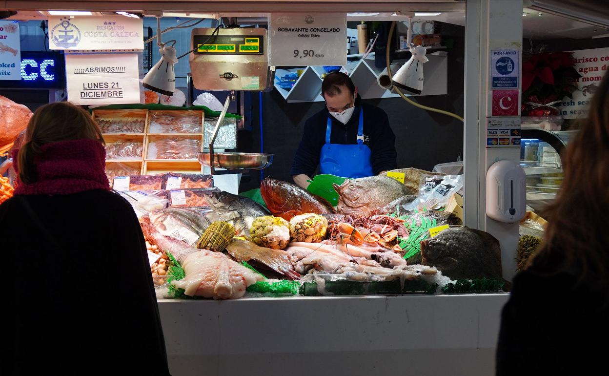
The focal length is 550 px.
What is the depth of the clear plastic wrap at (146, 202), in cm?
378.5
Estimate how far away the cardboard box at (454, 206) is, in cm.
345.9
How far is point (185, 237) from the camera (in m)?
3.275
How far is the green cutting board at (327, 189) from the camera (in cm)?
395.7
